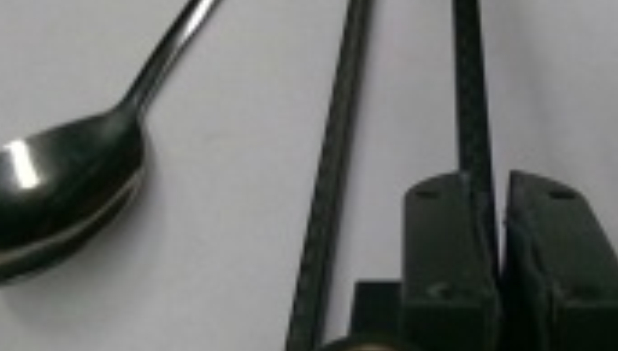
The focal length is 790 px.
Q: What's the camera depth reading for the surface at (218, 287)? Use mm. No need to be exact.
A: 152
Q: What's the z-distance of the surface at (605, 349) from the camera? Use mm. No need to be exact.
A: 70
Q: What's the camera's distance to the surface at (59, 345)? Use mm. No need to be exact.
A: 154
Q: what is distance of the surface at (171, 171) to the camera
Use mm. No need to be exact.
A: 166
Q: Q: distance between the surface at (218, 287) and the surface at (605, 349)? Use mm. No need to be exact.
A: 93
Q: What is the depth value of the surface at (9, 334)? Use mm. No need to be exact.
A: 157
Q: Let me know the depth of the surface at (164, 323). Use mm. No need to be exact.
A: 151
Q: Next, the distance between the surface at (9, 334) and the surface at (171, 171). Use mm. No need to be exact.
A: 43
